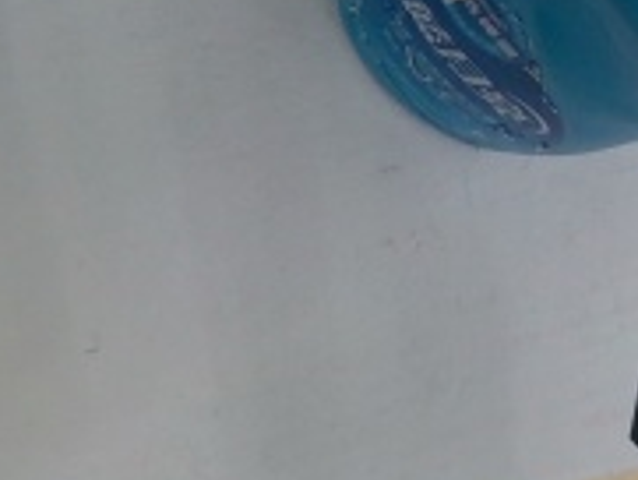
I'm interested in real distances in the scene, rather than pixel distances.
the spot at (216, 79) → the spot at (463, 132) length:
8.7 centimeters
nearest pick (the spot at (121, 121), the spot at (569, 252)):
the spot at (121, 121)
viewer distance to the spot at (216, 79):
27.4 centimeters
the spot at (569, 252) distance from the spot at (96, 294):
18.0 centimeters
